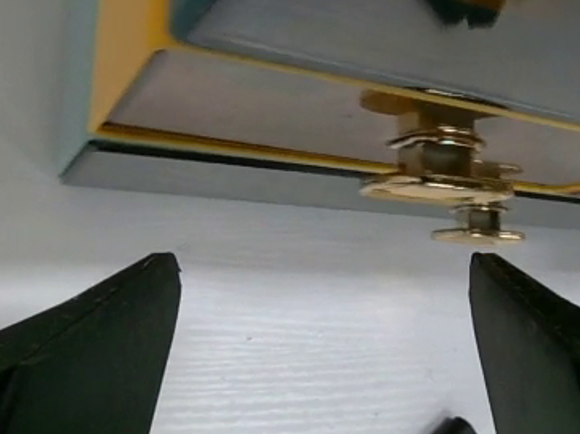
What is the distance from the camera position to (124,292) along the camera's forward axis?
0.12 metres

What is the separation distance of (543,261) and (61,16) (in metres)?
0.26

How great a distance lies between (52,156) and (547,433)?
0.643 feet

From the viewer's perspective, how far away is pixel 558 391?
84 mm

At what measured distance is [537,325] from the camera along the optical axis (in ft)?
0.31

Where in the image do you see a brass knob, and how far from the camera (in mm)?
[444, 165], 147 mm

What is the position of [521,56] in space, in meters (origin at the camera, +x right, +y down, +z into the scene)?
(0.037, -0.026, 0.097)

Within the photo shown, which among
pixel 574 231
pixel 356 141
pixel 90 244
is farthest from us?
pixel 574 231

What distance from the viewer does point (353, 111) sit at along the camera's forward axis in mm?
130

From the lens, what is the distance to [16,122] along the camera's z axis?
0.23 meters

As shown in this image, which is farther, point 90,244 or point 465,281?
point 465,281

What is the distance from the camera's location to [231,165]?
19.0cm

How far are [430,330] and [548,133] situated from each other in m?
0.17

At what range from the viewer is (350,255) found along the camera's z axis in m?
0.28

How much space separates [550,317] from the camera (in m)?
0.10

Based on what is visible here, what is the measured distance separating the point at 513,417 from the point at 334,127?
0.07 meters

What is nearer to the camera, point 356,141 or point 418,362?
point 356,141

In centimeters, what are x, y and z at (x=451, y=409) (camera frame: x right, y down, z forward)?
(7.8, 9.3, 29.9)
